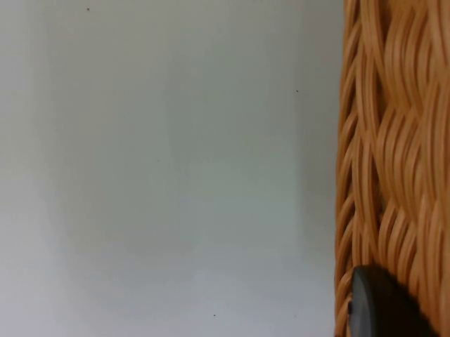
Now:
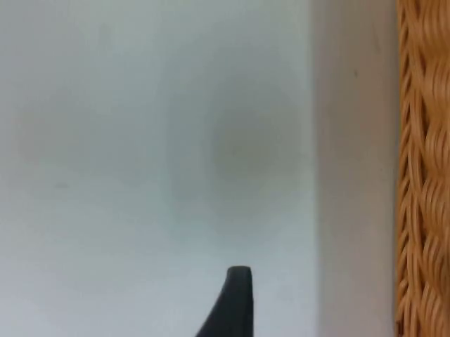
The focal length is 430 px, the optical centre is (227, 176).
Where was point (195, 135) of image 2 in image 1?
out of view
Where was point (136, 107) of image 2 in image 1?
out of view
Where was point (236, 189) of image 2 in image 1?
out of view
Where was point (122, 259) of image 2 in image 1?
out of view
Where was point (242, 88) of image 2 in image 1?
out of view
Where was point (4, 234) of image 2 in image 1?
out of view
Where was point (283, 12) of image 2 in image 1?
out of view
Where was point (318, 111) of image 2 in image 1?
out of view
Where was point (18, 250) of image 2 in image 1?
out of view
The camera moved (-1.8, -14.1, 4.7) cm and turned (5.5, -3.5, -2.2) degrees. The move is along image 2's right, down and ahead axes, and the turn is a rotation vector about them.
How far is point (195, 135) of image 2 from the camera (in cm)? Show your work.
Match in image 1: out of view, so can't triangulate
Depth ~ 20.1 cm
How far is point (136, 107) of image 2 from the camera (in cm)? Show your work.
Match in image 1: out of view, so can't triangulate
Depth ~ 19.2 cm
